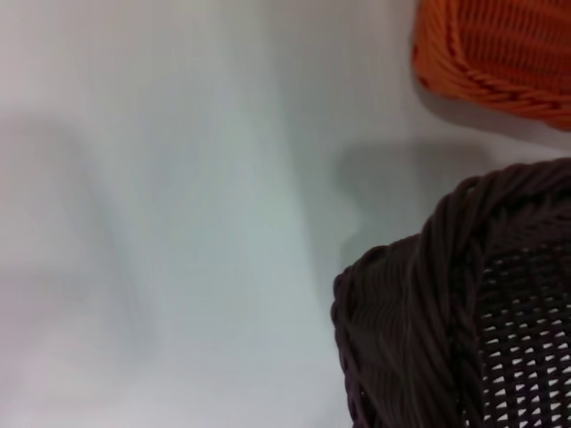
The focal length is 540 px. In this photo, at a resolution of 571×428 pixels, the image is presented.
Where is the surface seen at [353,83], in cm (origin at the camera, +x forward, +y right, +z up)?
(35.0, 4.0, 8.5)

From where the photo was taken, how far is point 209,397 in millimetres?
343

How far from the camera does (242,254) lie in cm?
34.1

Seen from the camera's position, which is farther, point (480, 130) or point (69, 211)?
point (480, 130)

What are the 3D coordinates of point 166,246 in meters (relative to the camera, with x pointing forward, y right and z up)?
(0.330, -0.076, -0.019)

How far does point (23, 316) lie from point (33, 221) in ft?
0.181

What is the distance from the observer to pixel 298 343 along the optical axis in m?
0.354

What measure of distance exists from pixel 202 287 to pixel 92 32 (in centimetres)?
16.3

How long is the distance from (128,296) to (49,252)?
5.1 centimetres

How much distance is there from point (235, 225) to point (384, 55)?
14.6cm

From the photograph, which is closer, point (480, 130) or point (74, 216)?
point (74, 216)

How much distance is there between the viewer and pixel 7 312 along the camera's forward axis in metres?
0.313

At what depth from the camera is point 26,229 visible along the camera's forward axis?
0.312 meters

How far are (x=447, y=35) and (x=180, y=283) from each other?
0.675 feet

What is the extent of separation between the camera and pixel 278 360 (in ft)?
1.155

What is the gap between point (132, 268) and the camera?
327mm

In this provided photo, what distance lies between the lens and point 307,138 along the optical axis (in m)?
0.346

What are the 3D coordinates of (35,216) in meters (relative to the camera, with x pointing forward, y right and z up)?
(0.313, -0.147, -0.001)

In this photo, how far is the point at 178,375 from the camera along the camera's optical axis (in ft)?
1.108

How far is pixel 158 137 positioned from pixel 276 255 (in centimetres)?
10.3

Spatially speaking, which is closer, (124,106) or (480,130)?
(124,106)
